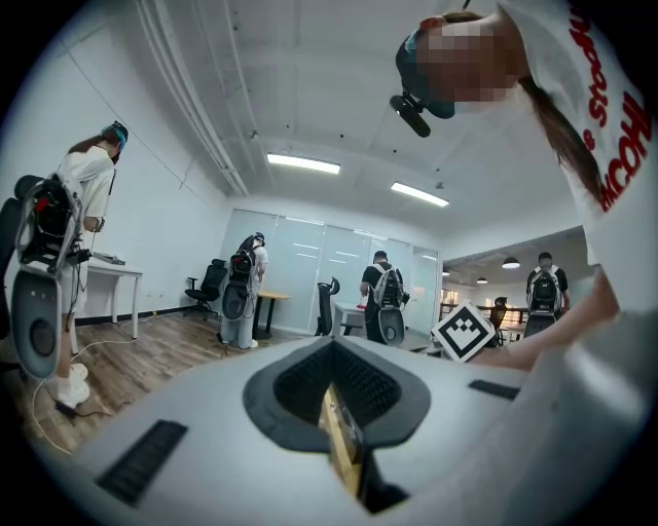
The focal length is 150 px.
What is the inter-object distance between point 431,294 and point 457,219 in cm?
210.4

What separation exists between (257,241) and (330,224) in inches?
66.74

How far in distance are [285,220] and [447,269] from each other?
585.4 centimetres

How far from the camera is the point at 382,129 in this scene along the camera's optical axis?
6.760 feet

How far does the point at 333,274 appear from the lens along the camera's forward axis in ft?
10.207

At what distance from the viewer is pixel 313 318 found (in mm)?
2920

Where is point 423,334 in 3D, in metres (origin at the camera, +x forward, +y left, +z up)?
(3.238, -2.257, -1.749)

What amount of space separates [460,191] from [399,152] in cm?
177.2

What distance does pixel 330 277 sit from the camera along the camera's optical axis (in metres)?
3.094

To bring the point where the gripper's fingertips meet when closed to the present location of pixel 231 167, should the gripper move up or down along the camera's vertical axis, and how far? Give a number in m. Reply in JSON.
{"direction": "up", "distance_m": 1.643}

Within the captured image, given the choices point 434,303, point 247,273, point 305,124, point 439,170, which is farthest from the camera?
point 434,303

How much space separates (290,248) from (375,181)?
2390 mm

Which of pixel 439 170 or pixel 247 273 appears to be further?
pixel 439 170

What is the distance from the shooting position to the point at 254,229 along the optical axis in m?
2.991

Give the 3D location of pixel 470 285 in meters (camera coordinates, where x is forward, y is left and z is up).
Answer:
(4.573, -5.207, -0.843)

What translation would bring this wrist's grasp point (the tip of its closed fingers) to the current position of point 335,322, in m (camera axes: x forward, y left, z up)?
(2.667, -0.100, -1.059)

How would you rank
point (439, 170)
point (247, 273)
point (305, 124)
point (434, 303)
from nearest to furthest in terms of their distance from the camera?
point (247, 273) → point (305, 124) → point (439, 170) → point (434, 303)

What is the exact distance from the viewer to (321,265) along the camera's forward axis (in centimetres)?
309.7

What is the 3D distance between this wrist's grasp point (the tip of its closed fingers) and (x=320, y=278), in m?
2.968

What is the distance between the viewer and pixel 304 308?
2934 millimetres

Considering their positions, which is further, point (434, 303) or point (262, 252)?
point (434, 303)

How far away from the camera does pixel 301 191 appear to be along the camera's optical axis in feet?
10.684

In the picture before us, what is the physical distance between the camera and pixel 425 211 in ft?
11.936

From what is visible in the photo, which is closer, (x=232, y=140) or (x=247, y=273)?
(x=247, y=273)

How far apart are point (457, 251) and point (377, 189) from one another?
2469 mm

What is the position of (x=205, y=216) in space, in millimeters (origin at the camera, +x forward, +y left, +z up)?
(2368, 2314, 860)

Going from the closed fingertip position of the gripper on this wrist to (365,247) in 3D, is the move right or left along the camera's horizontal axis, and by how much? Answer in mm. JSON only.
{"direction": "right", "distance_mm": 761}
